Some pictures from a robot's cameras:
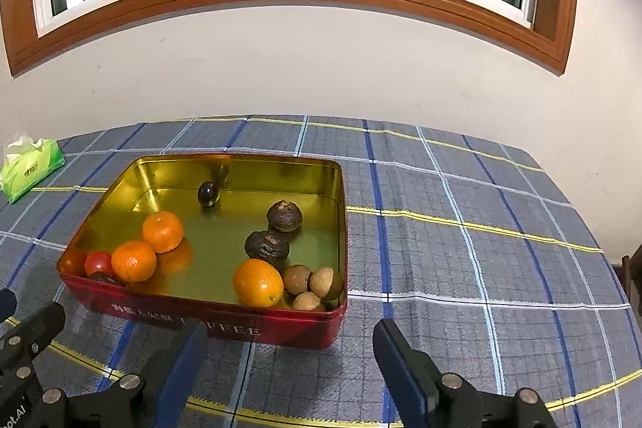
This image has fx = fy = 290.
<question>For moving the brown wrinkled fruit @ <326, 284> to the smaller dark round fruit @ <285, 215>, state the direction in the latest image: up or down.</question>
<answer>Up</answer>
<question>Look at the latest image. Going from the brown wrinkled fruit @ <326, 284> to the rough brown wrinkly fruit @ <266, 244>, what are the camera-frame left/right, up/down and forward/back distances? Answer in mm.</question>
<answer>Left: 45mm, up: 28mm and forward: 32mm</answer>
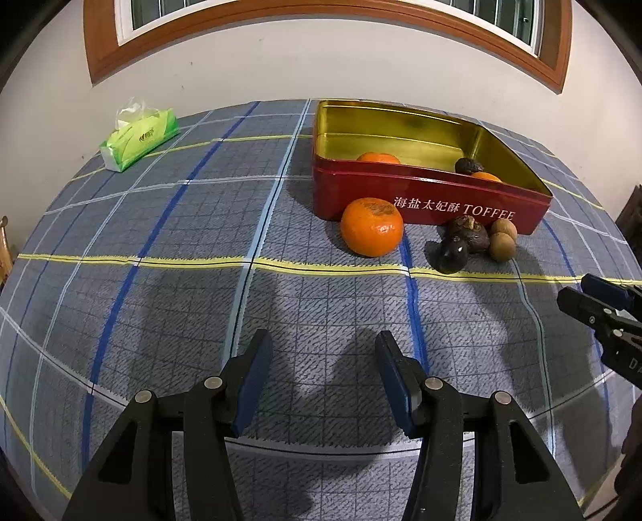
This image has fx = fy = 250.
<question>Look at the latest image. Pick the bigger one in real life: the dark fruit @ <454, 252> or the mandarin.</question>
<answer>The mandarin</answer>
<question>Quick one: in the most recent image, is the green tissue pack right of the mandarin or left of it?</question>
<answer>Left</answer>
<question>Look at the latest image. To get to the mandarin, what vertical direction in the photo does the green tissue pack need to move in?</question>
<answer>Down</answer>
